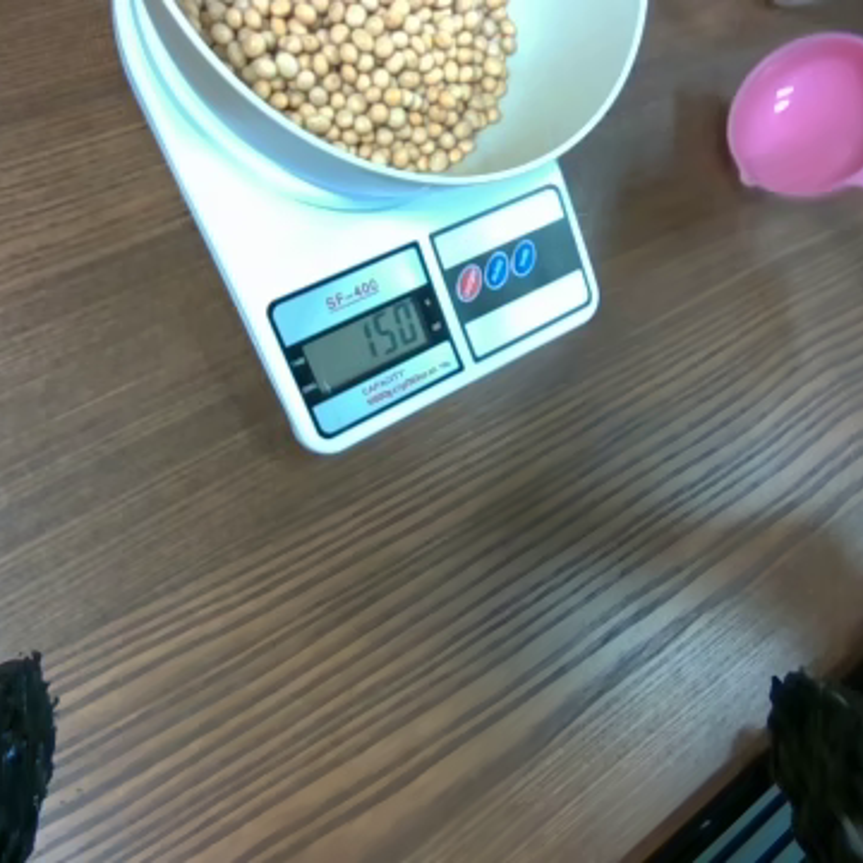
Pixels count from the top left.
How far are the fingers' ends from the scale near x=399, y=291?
0.227 metres
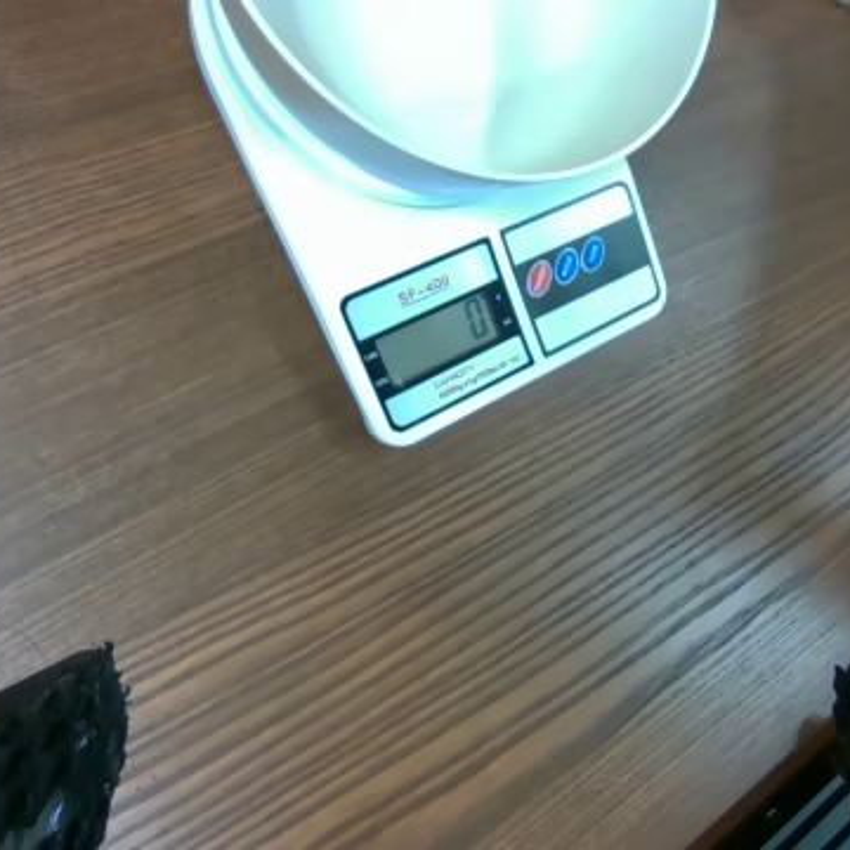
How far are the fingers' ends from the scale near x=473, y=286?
0.226 metres
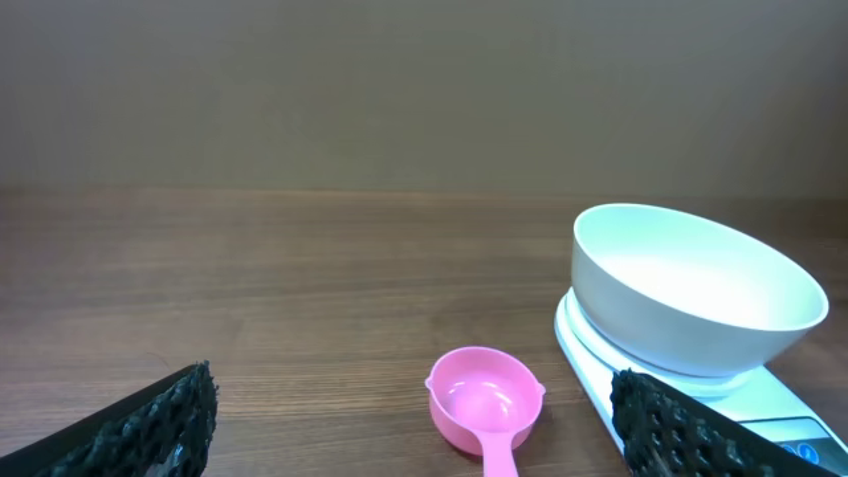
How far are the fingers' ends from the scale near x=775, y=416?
0.328 metres
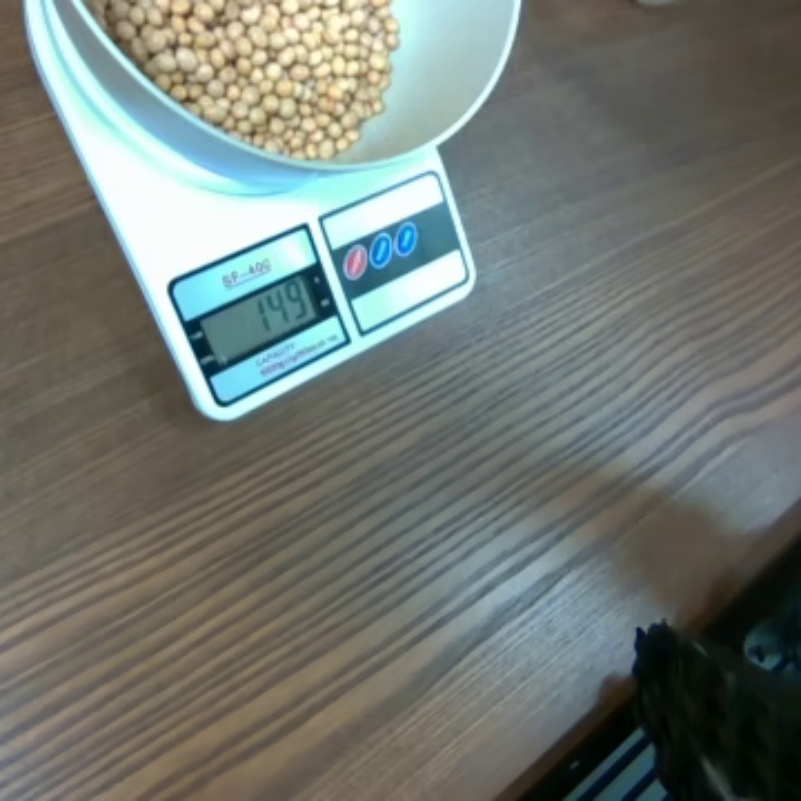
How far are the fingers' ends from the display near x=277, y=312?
0.219 metres
